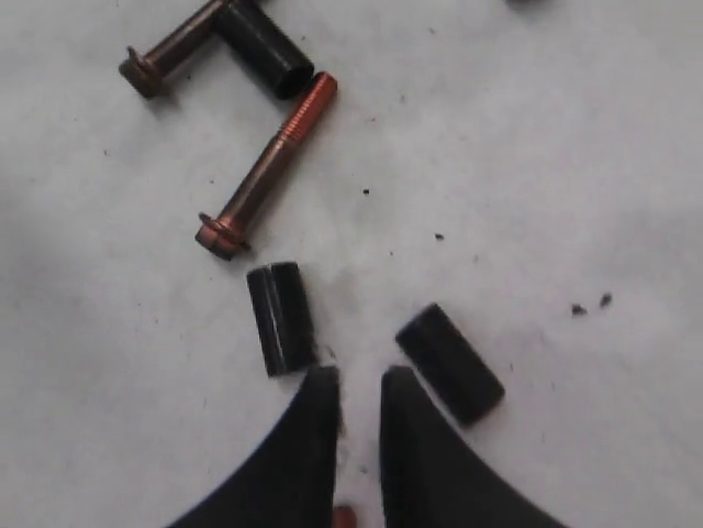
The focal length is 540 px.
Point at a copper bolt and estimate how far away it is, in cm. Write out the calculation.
Location: (221, 235)
Opposite edges: (208, 249), (333, 99)
Apparent size = √((333 - 208)² + (249 - 99)²) = 195 px
Actual size ≈ 6.6 cm
Distance = focal length × actual size / apparent size = 540 × 6.6 / 195 = 18.3 cm
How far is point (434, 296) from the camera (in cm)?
18.0
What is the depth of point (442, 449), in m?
0.079
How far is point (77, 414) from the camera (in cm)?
19.0
